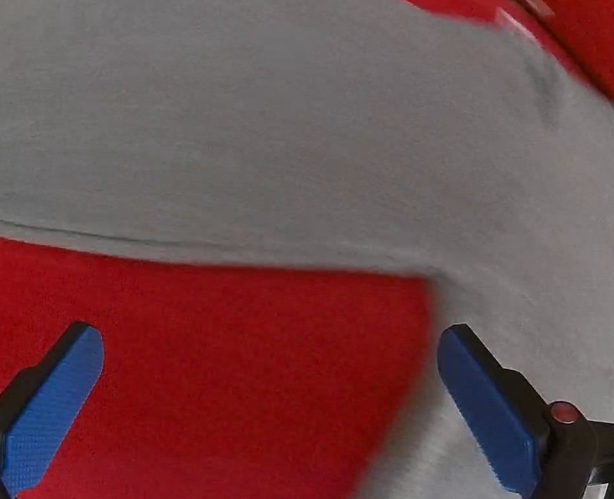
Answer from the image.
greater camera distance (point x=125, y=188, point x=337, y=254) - Point x=337, y=254.
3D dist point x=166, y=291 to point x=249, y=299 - 1.4 inches.
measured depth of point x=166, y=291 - 6.2 inches.
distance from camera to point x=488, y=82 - 8.9 inches.
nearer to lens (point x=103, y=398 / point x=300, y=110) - Point x=103, y=398.
